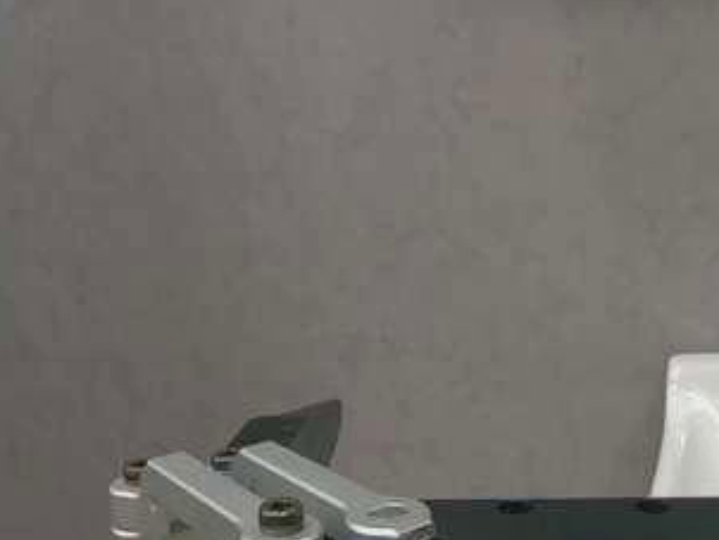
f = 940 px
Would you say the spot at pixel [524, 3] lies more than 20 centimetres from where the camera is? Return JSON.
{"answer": true}
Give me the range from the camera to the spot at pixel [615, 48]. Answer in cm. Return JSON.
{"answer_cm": 55.9}
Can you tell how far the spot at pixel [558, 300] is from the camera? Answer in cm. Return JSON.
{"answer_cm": 62.1}
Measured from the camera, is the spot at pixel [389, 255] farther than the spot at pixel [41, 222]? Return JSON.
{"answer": false}
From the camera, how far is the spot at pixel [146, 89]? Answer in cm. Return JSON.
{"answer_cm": 70.0}
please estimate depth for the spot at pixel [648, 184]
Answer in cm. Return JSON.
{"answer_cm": 57.4}
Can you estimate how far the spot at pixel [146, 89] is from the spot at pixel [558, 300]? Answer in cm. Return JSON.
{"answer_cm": 33.4}
